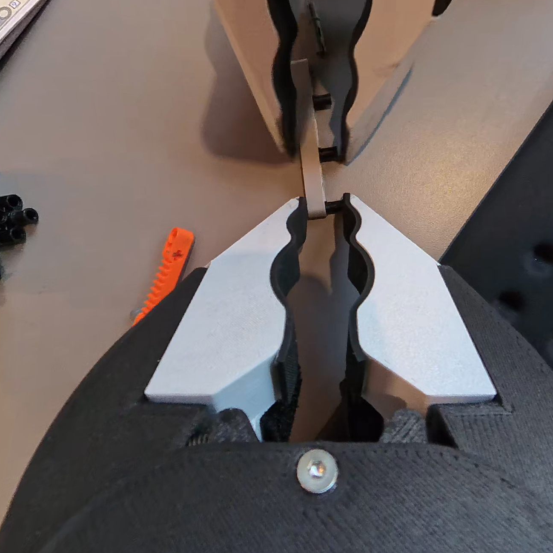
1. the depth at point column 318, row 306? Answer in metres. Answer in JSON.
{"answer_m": 0.157}
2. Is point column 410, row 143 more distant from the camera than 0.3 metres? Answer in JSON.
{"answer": false}
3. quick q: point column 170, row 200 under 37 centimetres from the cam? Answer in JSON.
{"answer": true}
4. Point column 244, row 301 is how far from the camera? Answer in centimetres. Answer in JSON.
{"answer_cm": 8.8}
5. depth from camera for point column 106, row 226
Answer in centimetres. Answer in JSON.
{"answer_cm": 18.0}
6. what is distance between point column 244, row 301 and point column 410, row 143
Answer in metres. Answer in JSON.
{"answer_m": 0.107}
